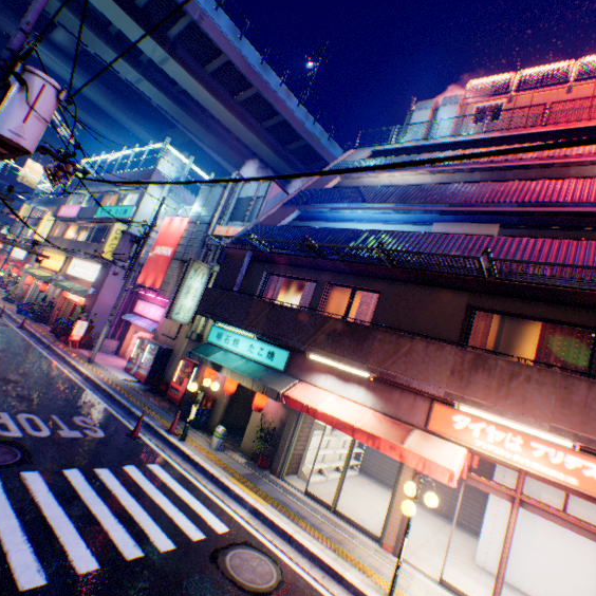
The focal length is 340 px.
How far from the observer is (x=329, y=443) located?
13311 mm

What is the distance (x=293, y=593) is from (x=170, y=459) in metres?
5.41

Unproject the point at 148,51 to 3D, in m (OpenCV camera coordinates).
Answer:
(-12.20, -20.14, 27.16)

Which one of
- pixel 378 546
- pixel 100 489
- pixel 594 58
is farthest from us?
pixel 594 58

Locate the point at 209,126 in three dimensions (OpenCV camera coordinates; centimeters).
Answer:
(-951, -1849, 3601)

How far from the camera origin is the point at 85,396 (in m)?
13.0

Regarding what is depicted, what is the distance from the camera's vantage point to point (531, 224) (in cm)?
1109

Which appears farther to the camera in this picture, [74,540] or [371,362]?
[371,362]

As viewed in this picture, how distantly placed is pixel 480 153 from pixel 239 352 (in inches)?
477

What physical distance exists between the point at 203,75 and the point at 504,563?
3571 cm

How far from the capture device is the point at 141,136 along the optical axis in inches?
1753

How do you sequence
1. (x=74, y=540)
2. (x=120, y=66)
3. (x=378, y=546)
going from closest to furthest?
(x=74, y=540), (x=378, y=546), (x=120, y=66)

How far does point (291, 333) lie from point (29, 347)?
1526 cm

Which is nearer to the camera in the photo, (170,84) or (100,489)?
(100,489)

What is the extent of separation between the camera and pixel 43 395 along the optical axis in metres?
11.6

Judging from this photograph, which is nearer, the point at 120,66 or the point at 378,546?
the point at 378,546

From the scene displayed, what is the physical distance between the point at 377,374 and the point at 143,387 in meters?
12.8

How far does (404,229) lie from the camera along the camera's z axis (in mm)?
13490

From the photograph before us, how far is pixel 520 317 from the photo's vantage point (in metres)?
8.94

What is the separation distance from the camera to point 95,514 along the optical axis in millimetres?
6583

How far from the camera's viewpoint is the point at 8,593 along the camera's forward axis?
445 cm

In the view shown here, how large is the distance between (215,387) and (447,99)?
1918cm

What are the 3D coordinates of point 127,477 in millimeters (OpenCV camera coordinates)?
(-4211, 4410, 8341)
